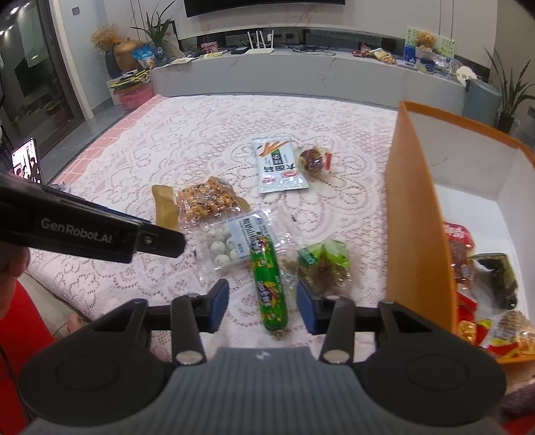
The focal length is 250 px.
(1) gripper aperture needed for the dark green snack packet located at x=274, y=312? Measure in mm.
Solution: Probably around 21 millimeters.
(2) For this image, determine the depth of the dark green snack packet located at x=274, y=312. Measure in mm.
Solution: Around 200 millimeters.
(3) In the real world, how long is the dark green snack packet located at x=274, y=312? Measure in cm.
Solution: Around 8.6 centimeters long.
